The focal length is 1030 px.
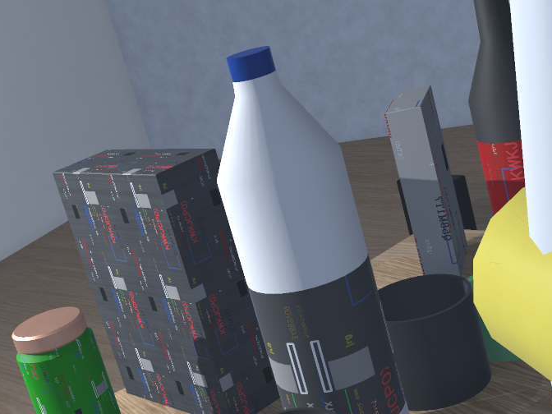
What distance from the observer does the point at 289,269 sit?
2.243ft

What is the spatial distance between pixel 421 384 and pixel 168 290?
8.68 inches

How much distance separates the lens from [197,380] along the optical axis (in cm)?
88.1

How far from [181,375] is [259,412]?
0.075 m

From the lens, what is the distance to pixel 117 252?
2.951ft

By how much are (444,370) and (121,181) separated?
30.1 centimetres

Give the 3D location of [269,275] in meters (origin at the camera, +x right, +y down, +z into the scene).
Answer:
(-0.005, 0.046, 0.691)

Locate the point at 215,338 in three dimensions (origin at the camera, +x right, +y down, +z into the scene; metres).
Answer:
(-0.050, 0.108, 0.850)

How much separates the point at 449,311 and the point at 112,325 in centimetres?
33.3

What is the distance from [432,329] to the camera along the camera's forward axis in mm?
788

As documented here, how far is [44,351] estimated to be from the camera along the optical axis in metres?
0.796

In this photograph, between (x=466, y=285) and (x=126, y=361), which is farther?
(x=126, y=361)

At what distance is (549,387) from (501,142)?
0.232 metres

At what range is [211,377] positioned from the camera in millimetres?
861

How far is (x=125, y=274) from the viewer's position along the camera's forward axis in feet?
2.969

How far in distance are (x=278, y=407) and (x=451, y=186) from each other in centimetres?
33.6

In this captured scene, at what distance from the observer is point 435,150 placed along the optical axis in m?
1.035

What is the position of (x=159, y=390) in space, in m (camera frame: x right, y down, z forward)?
(-0.106, 0.167, 0.941)

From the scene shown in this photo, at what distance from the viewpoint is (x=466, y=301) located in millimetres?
802
